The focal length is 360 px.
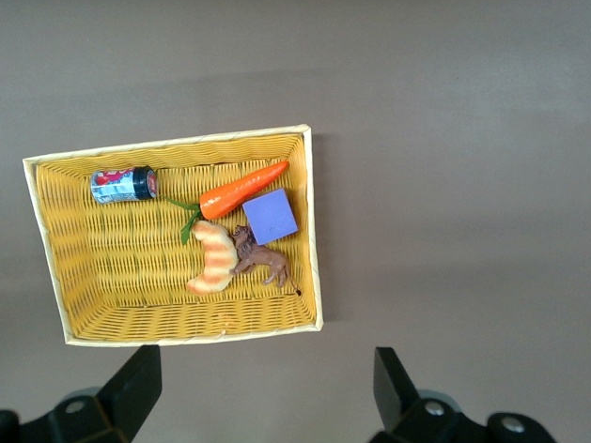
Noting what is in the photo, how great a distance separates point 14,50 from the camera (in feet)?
1.723

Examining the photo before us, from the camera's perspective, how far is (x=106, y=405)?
0.112 m

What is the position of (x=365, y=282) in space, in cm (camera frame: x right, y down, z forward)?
(11.1, 9.8, 58.1)

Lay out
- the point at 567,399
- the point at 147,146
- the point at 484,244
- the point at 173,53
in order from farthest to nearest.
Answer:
the point at 567,399 > the point at 484,244 > the point at 173,53 > the point at 147,146

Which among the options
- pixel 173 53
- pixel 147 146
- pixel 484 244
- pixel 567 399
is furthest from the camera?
pixel 567 399

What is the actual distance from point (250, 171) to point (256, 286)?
181 millimetres

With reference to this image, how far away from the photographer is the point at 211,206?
0.520 m

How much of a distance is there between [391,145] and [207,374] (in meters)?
0.480

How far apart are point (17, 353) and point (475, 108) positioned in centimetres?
83.8

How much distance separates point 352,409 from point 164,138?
0.543m

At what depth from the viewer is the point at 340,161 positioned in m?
0.548

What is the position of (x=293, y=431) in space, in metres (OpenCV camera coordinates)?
(-0.003, 0.368, 0.631)

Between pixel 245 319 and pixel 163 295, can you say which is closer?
pixel 245 319

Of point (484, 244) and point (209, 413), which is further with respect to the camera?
point (209, 413)

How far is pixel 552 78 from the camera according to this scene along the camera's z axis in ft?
1.718

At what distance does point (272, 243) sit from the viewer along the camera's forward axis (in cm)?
55.7

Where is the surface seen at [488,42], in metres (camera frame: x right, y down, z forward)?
(0.276, -0.256, 0.516)

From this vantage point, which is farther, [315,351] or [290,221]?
[315,351]

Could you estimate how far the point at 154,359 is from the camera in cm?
14.4

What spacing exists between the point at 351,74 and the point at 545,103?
288mm

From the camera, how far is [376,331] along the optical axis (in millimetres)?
595

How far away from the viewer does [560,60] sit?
519 mm

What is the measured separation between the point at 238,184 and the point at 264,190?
0.140ft
